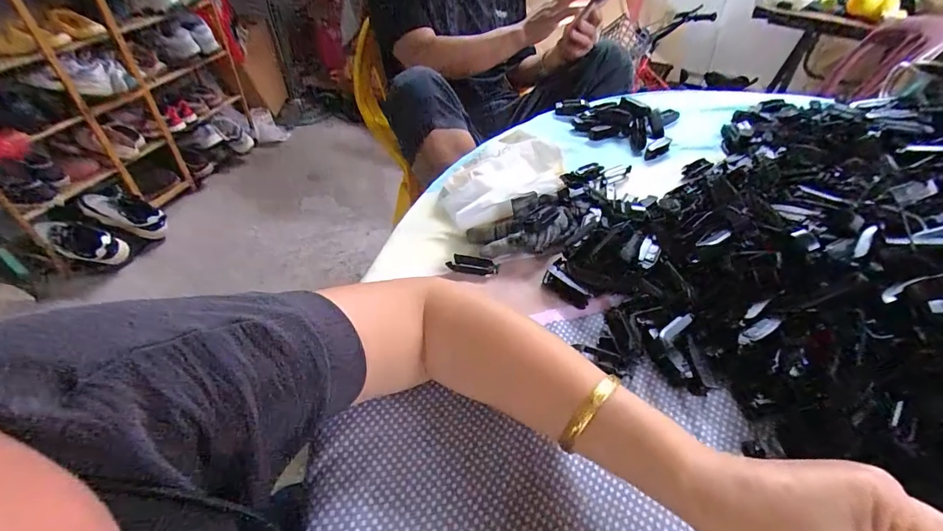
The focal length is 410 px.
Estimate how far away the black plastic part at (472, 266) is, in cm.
40.9
